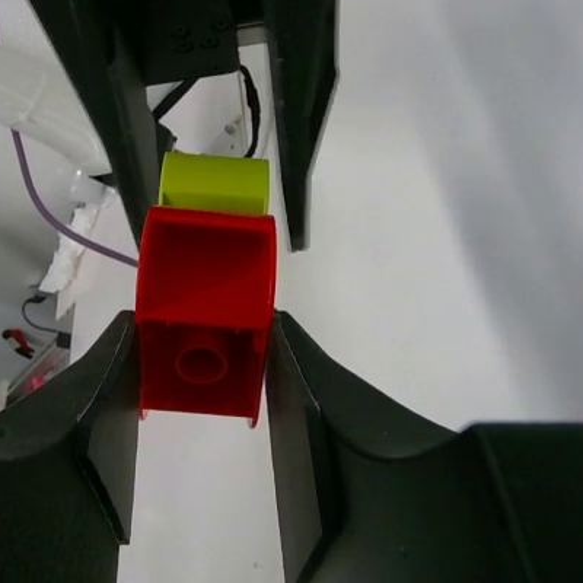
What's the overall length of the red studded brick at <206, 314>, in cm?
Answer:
5.3
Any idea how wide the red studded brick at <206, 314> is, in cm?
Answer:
3.2
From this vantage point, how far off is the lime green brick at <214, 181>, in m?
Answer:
0.164
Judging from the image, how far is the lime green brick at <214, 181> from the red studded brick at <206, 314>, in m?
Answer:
0.046
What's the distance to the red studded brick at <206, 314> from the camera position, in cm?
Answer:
13.3
